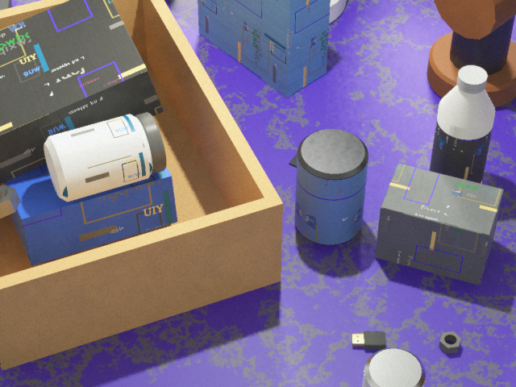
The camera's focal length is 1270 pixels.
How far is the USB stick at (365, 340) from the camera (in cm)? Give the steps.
Actual size ≈ 3.3 cm
Endpoints: (351, 340), (384, 340)
Size in the image = 384 - 351 = 33 px
Depth = focal length * actual size / size in the image = 1270 * 3.3 / 33 = 127.0 cm
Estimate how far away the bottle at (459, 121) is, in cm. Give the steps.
Actual size ≈ 5.9 cm
Endpoints: (437, 117), (492, 127)
Size in the image = sqrt((492 - 437)^2 + (127 - 117)^2) = 56 px
Depth = focal length * actual size / size in the image = 1270 * 5.9 / 56 = 133.8 cm
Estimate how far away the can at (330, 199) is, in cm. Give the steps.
Actual size ≈ 12.5 cm
Endpoints: (329, 244), (333, 129)
Size in the image = sqrt((333 - 329)^2 + (244 - 129)^2) = 115 px
Depth = focal length * actual size / size in the image = 1270 * 12.5 / 115 = 138.0 cm
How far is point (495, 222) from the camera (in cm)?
132.2
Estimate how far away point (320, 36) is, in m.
1.506
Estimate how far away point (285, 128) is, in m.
1.495
